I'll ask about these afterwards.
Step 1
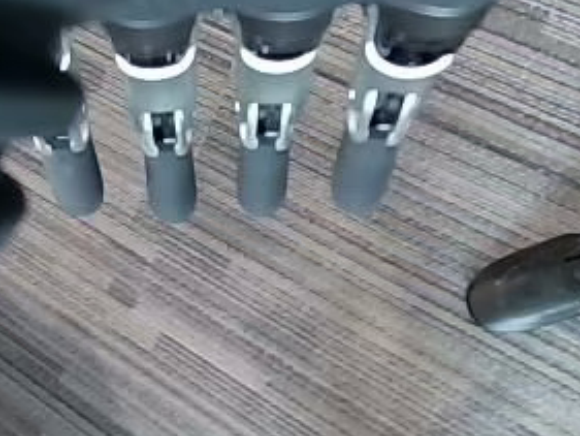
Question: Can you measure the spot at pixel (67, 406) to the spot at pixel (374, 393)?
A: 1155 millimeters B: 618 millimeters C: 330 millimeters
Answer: C: 330 millimeters

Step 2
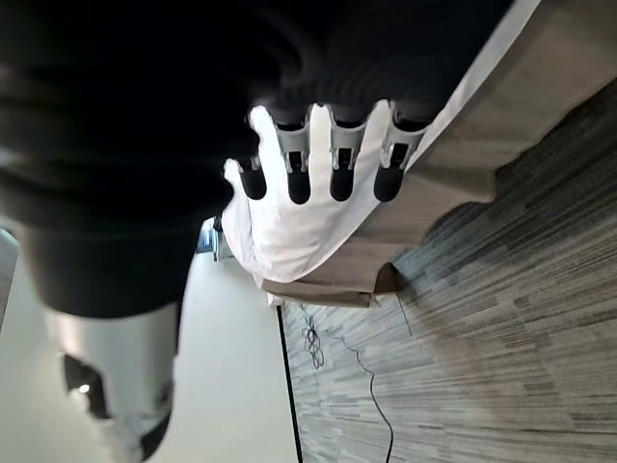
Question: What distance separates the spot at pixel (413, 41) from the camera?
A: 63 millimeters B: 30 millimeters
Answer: A: 63 millimeters

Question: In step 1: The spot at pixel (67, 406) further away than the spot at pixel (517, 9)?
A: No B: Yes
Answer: B: Yes

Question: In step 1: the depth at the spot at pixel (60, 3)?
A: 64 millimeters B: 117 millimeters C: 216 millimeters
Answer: A: 64 millimeters

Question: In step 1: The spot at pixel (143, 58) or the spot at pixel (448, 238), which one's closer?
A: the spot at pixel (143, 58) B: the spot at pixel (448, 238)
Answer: A: the spot at pixel (143, 58)

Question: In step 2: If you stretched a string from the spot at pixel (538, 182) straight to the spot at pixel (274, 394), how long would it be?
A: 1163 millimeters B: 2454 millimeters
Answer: B: 2454 millimeters

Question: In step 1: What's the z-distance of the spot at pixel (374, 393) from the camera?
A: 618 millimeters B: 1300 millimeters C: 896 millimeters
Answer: A: 618 millimeters

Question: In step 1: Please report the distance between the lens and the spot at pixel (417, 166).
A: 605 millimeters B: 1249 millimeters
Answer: A: 605 millimeters

